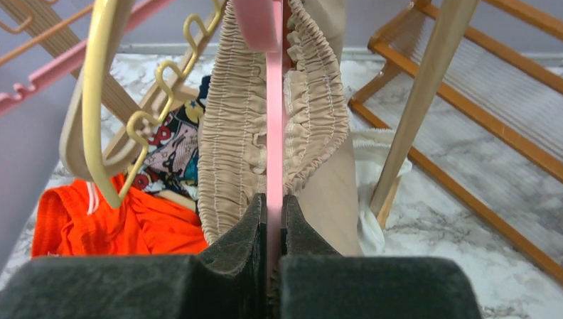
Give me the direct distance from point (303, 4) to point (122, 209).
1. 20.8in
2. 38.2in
1
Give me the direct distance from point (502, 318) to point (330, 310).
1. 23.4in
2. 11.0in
1
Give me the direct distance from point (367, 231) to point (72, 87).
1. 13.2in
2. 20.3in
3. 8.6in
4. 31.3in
4
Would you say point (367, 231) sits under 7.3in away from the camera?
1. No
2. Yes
1
